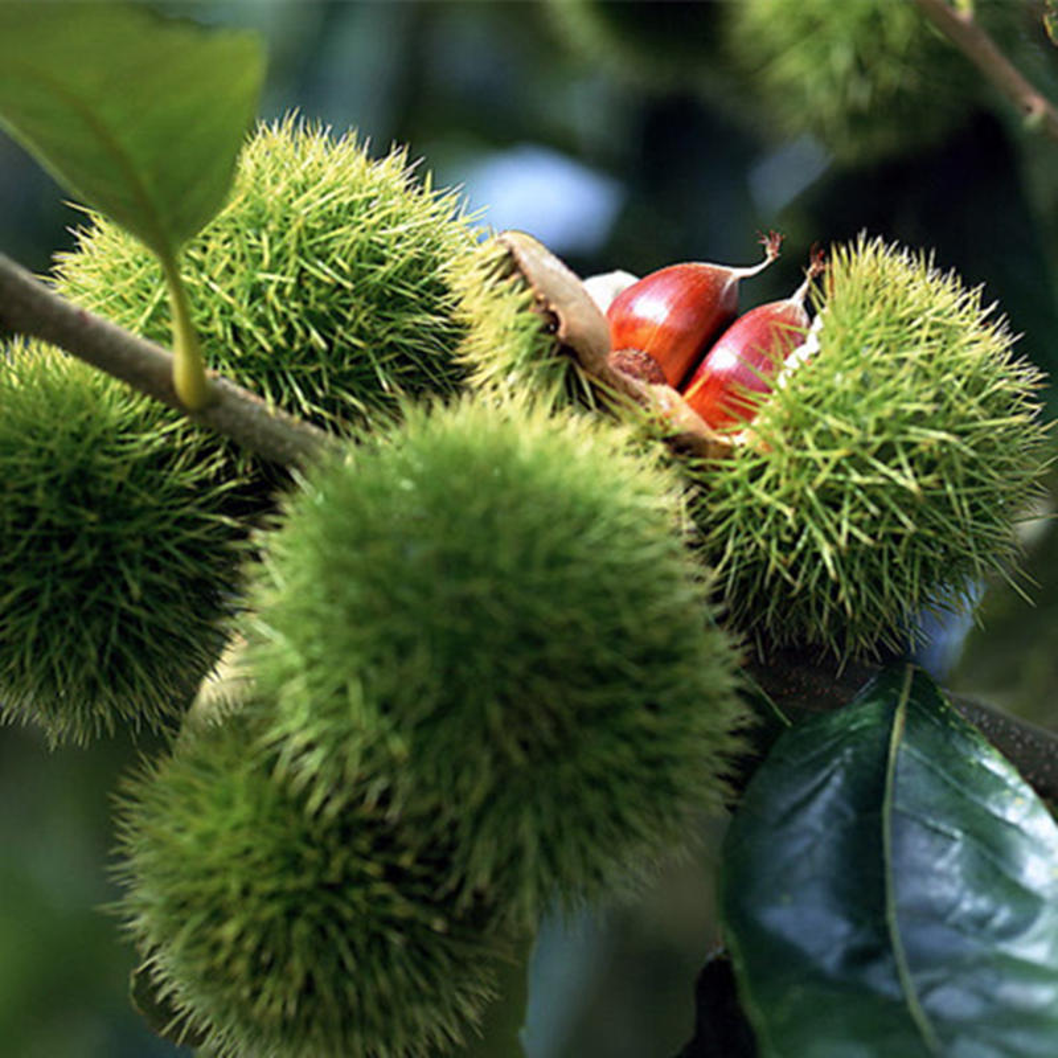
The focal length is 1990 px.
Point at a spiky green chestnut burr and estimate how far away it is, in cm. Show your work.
Pixel: (503, 647)
Opposite edges: (340, 460), (677, 845)
Apparent span = √((677 - 340)² + (845 - 460)²) = 512 px
Physical span ≈ 5.5 cm
Depth = focal length × physical span / apparent span = 1990 × 5.5 / 512 = 21.4 cm
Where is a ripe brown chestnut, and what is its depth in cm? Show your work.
Pixel: (750, 357)
Opposite edges: (702, 418), (823, 262)
Apparent span = √((823 - 702)² + (418 - 262)²) = 197 px
Physical span ≈ 2.7 cm
Depth = focal length × physical span / apparent span = 1990 × 2.7 / 197 = 27.3 cm
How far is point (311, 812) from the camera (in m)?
0.223
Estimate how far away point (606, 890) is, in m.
0.226
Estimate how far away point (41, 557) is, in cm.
24.2
